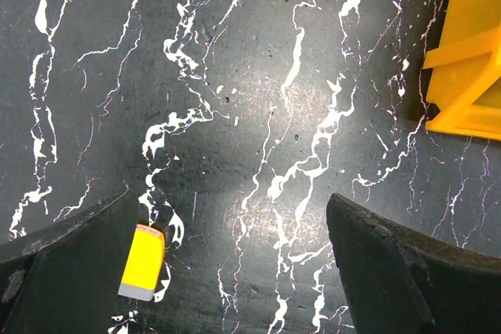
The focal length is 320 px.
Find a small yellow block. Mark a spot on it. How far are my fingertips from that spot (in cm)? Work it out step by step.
Where the fingertips would meet: at (230, 197), depth ~ 14.9 cm
Small yellow block: at (145, 256), depth ~ 24.4 cm
Forward = object depth - fingertip depth = 24.4 - 14.9 = 9.5 cm
Right of the fingertips ~ -6.6 cm
Down from the fingertips ~ 5.6 cm
Distance = sqrt(forward**2 + right**2 + down**2) = sqrt(9.5**2 + (-6.6)**2 + 5.6**2) = 12.9 cm
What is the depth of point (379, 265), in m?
0.095
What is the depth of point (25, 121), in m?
0.249
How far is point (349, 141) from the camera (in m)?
0.265
